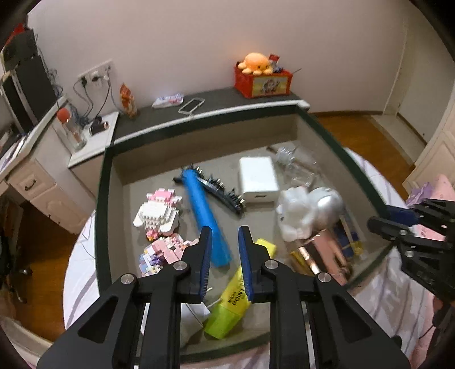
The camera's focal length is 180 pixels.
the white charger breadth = 4.2 centimeters
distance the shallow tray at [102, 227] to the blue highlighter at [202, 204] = 10.2 centimeters
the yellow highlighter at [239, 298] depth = 12.6 centimeters
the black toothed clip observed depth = 19.2 centimeters
